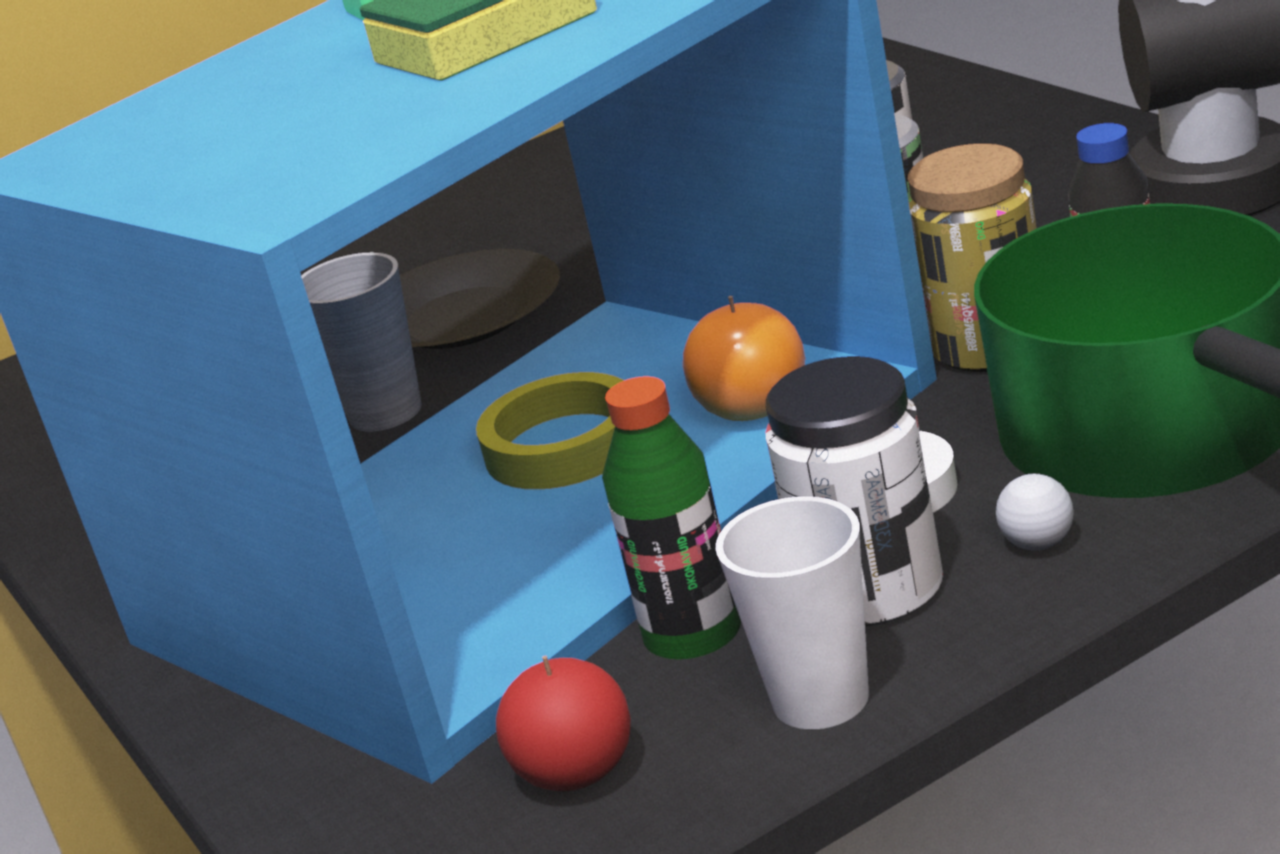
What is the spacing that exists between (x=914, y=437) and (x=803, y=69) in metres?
0.275

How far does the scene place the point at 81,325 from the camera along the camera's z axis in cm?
106.0

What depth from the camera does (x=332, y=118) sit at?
104.6 cm

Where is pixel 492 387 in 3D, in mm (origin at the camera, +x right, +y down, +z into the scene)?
(-96, -26, 1375)

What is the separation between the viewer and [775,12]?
121.4cm

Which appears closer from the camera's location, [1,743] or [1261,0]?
[1261,0]

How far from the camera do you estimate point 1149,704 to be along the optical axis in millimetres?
2206

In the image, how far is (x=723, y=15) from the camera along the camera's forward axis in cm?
109.2

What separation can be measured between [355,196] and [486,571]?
299mm

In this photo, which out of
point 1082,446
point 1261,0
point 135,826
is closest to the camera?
point 1082,446

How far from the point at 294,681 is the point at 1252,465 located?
52.1cm

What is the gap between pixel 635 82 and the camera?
4.344 ft

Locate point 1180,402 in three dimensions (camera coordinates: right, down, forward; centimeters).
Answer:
(28.2, -1.3, 110.4)

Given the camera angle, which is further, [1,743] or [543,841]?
[1,743]

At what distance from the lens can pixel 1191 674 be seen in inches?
87.97

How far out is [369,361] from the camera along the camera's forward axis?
1360mm

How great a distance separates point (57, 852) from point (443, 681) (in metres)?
1.439

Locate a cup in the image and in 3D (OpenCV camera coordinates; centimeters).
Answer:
(801, 606), at (7.4, 8.3, 97.5)
